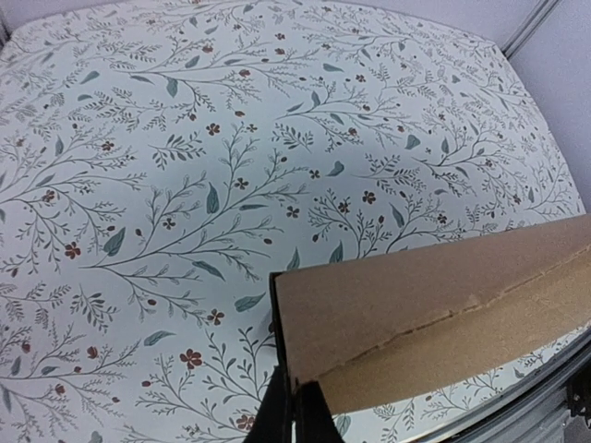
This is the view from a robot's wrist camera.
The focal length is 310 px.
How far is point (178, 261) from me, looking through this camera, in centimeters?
Depth: 28.9 centimeters.
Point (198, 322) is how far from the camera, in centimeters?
Close to 27.1 centimeters.
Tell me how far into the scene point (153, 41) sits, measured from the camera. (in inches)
Close to 15.4 inches.
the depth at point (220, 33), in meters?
Maybe 0.417 meters.
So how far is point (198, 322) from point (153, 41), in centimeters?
Around 39.9 centimeters, point to point.
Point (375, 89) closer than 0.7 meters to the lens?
Yes.
